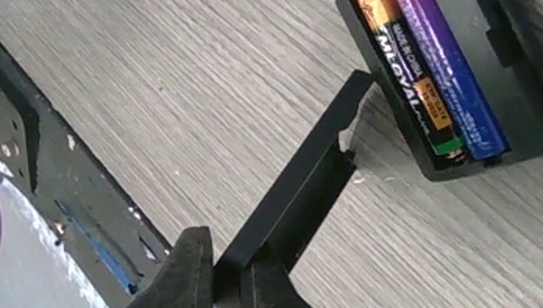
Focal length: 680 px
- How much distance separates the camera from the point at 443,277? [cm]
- approximately 17.2 cm
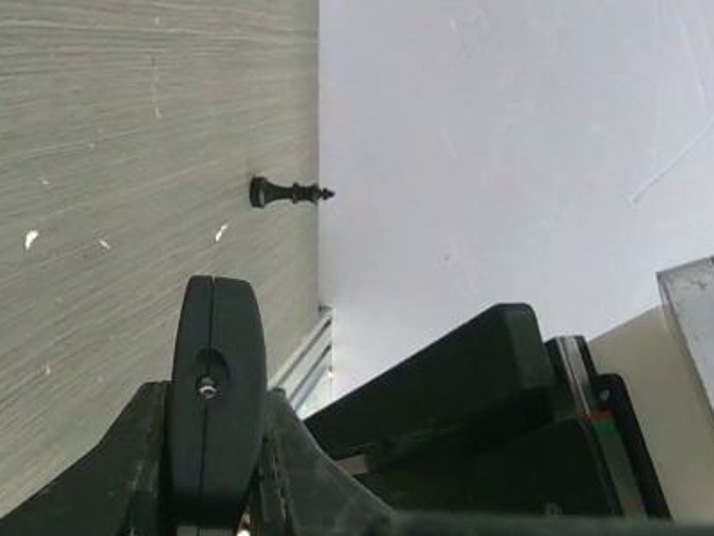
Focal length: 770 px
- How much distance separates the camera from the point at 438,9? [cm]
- approximately 78.3 cm
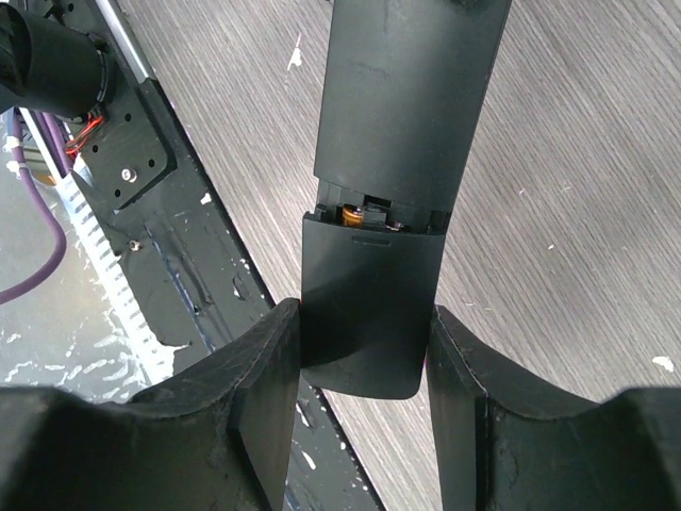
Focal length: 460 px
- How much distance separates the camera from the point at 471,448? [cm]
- approximately 8.0 cm
